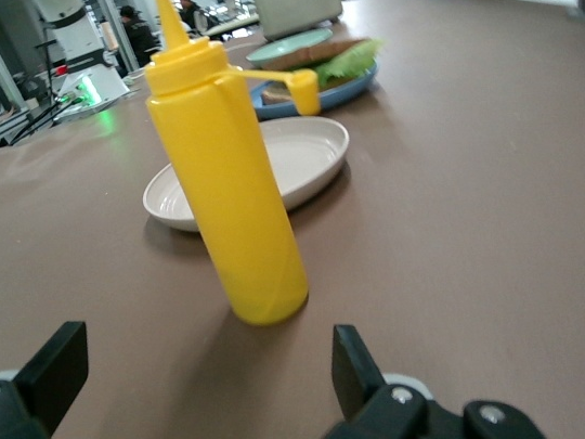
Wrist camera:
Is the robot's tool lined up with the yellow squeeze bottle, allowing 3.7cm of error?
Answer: No
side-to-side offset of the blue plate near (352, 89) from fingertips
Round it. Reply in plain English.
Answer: Something like 15cm right.
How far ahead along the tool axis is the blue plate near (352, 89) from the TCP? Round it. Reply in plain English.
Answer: Approx. 37cm.
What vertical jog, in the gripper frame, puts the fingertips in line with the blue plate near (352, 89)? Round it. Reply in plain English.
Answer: 13cm up in the tool frame.
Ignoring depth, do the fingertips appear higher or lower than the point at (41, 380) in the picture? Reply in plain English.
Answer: In the picture, the fingertips appear higher than the point at (41, 380).
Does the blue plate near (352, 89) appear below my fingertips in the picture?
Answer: No.
